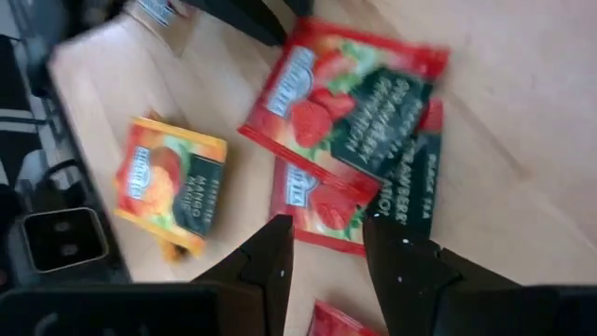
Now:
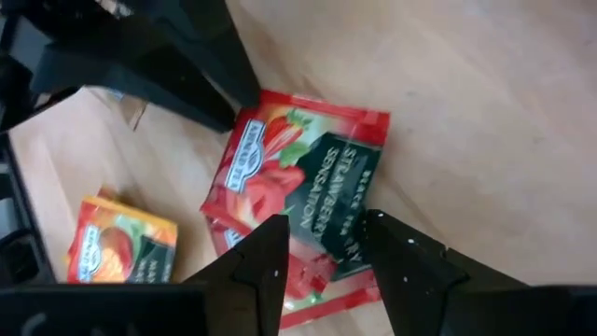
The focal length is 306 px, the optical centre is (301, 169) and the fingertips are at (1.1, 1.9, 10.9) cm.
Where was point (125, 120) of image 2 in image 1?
[170, 49]
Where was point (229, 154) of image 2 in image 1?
[275, 78]
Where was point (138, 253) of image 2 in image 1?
[187, 170]
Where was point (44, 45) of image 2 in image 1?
out of view
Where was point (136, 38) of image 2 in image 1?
out of view
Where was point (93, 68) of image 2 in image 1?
out of view
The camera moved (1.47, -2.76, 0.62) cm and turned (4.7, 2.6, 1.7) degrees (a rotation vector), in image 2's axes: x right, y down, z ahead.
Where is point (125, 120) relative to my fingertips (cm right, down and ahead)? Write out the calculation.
Same point in image 1: (170, 49)
Lens distortion: small
With the camera's turn undone = (170, 49) rotated by (-4.7, -2.6, -1.7) degrees = (154, 79)
Parallax in y = 79 - 120 = -41 px
Pixels from centre = 79 - 169 = -90 px
Depth = (focal length × move down - pixels from centre × move ahead) / parallax = (306 × (-2.76) - (-90) × 0.62) / (-41) = (-844.56 - (-55.8)) / (-41) = -788.76 / (-41) = 19.2 cm
Right of the camera ≈ -11.2 cm
Down from the camera ≈ -3.1 cm
Offset = (right, down, depth) - fingertips = (-11.2, -3.1, 19.2) - (1.1, 1.9, 10.9) = (-12.3, -5.0, 8.3) cm
If I closed now, would that point be between the fingertips? no
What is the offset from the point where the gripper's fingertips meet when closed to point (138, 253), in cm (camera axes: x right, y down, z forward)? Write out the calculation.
Same point in image 1: (187, 170)
Lens distortion: small
With the camera's turn undone = (187, 170) rotated by (-4.7, -2.6, -1.7) degrees = (171, 199)
Parallax in y = 199 - 253 = -54 px
Pixels from centre = 199 - 169 = 30 px
Depth = (focal length × move down - pixels from centre × move ahead) / parallax = (306 × (-2.76) - 30 × 0.62) / (-54) = (-844.56 - 18.6) / (-54) = -863.16 / (-54) = 16.0 cm
Right of the camera = (x - centre x) × depth / focal length = (138 - 301) × 16.0 / 306 = -8.5 cm
Down from the camera = (y - centre y) × depth / focal length = (253 - 169) × 16.0 / 306 = 4.4 cm
Offset = (right, down, depth) - fingertips = (-8.5, 4.4, 16.0) - (1.1, 1.9, 10.9) = (-9.6, 2.5, 5.1) cm
If I closed now, would that point be between the fingertips? no
